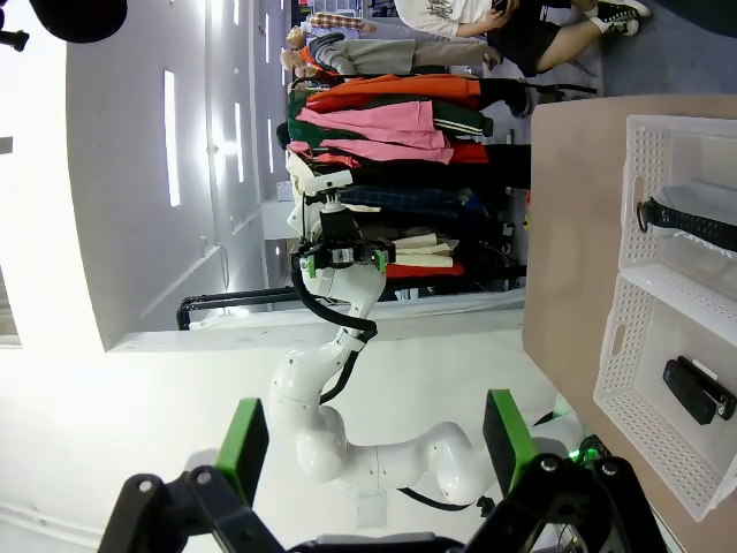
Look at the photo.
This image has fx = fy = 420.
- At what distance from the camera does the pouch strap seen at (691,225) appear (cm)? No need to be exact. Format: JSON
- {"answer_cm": 34}
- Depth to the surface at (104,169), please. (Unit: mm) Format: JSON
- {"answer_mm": 1919}
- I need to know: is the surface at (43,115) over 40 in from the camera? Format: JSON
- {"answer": true}
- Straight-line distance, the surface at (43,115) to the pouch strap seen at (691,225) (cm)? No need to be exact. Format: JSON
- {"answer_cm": 236}
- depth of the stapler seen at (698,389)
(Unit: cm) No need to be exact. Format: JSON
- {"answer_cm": 38}
